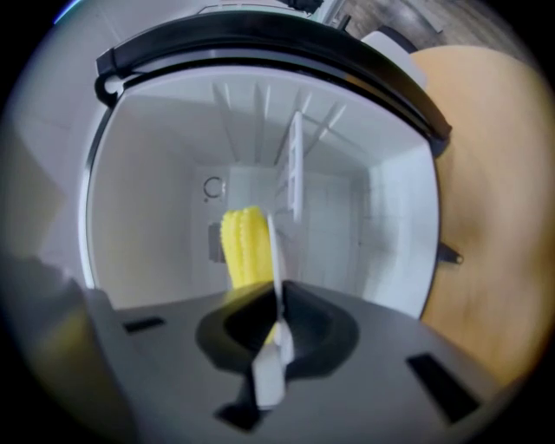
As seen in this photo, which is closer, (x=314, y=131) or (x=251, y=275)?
(x=251, y=275)

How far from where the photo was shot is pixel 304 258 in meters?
0.29

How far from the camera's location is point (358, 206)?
0.936 ft

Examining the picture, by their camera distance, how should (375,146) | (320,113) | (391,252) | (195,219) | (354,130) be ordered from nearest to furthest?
(320,113), (354,130), (375,146), (391,252), (195,219)

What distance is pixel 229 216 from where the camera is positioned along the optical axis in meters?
0.12

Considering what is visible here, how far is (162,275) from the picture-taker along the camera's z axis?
0.478 ft

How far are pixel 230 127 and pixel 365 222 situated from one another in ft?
1.03

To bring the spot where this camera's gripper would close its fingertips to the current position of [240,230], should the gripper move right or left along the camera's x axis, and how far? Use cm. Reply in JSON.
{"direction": "left", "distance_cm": 2.8}

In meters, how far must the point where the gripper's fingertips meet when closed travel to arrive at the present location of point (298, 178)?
0.10

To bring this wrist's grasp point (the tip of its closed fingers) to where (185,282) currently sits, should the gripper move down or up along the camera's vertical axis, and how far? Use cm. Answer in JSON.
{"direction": "down", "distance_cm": 7.1}

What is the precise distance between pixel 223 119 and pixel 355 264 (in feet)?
1.25

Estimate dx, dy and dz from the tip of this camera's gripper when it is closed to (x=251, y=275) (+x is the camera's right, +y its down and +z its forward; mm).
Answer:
(-19, 0, 9)

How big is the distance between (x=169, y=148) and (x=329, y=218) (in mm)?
337

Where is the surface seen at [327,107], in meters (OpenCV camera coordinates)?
(0.049, -0.114, 0.105)

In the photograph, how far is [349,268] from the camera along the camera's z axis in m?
0.30

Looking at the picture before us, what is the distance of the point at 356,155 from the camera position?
7.68 inches

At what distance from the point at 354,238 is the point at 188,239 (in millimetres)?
378

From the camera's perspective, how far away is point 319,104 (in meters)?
0.10

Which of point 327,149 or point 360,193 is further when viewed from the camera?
point 360,193

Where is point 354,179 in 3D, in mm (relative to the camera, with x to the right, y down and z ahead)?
(185, -98, 290)

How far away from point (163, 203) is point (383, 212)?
38.4 cm

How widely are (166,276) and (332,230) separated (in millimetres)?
342

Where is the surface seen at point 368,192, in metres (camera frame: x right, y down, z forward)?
(0.198, -0.057, 0.256)

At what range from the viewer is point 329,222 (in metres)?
0.30

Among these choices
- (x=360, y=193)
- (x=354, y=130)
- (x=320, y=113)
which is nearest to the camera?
(x=320, y=113)

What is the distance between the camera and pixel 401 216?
0.595ft

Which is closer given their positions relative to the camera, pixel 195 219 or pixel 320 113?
pixel 320 113
